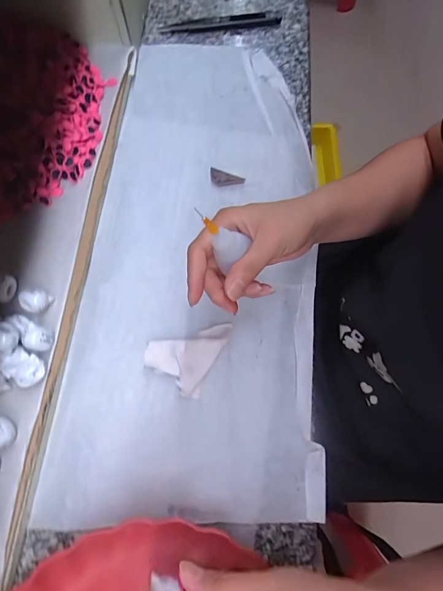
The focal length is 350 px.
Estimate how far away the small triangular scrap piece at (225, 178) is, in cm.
37.6
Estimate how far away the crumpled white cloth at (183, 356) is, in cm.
32.7
